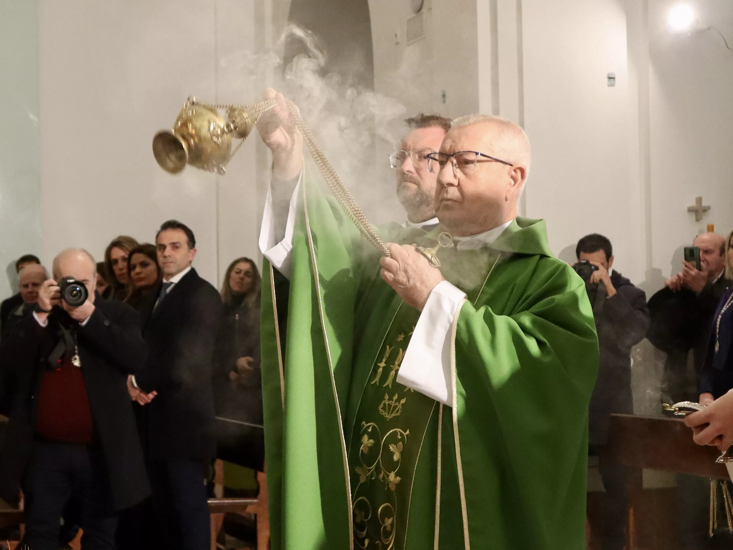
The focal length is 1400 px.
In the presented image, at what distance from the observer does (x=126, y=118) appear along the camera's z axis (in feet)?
35.3

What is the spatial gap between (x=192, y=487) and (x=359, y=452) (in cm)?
392

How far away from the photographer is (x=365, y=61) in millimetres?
10785

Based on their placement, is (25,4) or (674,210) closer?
(674,210)

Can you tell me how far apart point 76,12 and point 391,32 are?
291 centimetres

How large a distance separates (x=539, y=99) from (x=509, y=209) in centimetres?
479

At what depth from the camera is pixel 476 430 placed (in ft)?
9.44

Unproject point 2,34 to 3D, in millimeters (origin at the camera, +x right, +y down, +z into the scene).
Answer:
(-2694, -1778, 10346)

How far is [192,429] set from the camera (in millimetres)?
6855

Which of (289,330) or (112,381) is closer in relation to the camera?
(289,330)

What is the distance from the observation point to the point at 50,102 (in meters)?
10.6

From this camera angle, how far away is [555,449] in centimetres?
287

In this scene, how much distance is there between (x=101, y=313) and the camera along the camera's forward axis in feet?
21.1

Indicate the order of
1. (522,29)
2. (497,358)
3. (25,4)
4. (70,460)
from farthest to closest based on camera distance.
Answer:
(25,4), (522,29), (70,460), (497,358)

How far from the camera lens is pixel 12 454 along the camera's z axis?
21.2 feet

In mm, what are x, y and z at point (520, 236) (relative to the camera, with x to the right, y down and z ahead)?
(335, -83, 3072)

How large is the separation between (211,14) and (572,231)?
4.72 metres

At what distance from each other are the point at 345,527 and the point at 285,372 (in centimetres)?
36

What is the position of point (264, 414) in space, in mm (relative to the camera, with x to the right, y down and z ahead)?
(-235, 320, 3187)

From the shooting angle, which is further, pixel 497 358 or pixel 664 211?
pixel 664 211

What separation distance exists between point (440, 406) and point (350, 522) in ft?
1.02

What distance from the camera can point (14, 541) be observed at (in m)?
7.34

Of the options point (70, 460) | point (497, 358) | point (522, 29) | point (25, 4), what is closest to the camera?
point (497, 358)
